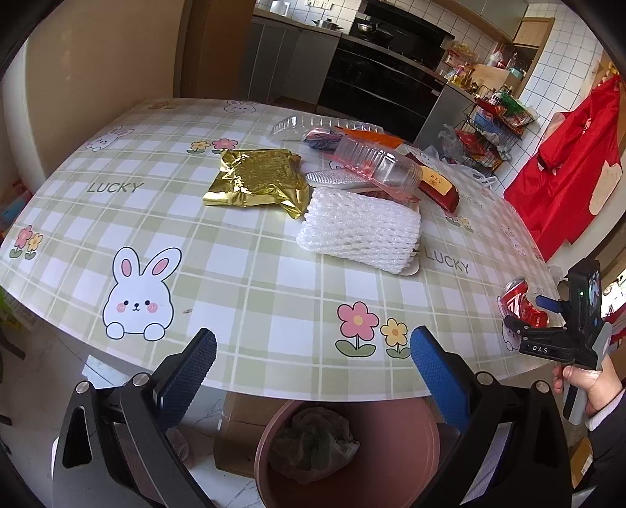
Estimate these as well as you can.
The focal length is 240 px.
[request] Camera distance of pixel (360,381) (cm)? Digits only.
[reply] 17.7
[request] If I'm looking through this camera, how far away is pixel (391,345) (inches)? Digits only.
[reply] 8.0
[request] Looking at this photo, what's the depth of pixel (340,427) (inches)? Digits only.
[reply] 16.7
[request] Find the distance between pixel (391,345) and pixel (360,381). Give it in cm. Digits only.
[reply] 4.8
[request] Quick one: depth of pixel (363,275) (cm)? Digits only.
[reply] 24.6
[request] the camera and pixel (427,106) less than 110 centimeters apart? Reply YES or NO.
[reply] NO.
